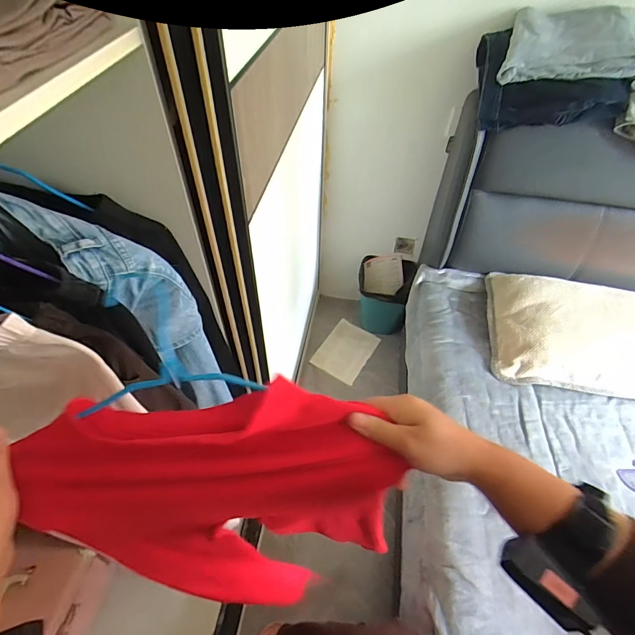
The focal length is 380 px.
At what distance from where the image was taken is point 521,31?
94.3cm

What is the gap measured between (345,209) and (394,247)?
29.8 centimetres

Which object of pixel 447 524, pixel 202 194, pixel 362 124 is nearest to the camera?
pixel 202 194

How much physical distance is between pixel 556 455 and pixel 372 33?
4.702ft

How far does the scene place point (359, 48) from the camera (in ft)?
4.453

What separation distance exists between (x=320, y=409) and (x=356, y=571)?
1.131m

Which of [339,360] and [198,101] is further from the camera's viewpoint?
[339,360]

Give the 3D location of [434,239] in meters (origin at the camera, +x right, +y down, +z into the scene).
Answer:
(0.396, -0.258, 1.271)

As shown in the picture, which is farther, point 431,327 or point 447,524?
point 431,327

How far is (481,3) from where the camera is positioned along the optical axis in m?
1.052

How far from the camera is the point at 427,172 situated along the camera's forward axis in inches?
56.60

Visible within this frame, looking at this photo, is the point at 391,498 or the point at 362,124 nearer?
the point at 391,498

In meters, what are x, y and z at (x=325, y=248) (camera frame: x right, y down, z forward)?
(0.044, -0.333, 1.865)

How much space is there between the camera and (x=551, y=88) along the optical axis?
0.936 meters

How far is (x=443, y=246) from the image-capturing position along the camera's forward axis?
1.233m

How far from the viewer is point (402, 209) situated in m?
1.584

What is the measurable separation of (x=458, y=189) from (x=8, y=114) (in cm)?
107.6

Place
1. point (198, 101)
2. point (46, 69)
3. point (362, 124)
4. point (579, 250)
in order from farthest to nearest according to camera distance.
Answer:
point (362, 124), point (579, 250), point (198, 101), point (46, 69)

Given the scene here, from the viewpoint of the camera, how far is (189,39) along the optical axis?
43.5 centimetres

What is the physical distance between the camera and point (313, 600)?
1.164m

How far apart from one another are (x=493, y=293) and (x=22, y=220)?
3.960 feet

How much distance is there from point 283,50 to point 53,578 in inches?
48.26

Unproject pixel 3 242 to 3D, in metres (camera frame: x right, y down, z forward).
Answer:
(-0.453, -0.107, 0.578)
